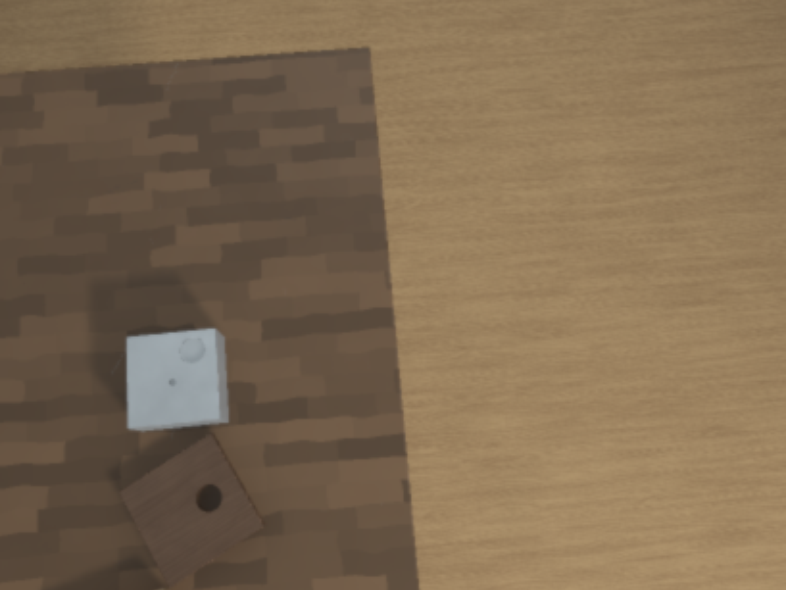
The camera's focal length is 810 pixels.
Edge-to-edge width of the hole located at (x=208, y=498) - 1.0 inches
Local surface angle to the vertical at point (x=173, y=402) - 90 degrees
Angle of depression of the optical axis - 78 degrees
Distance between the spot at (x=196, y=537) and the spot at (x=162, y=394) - 5.4 inches
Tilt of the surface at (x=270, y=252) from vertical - 90 degrees
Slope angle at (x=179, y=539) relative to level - 0 degrees
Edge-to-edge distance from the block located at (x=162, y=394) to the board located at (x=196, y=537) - 0.4 inches
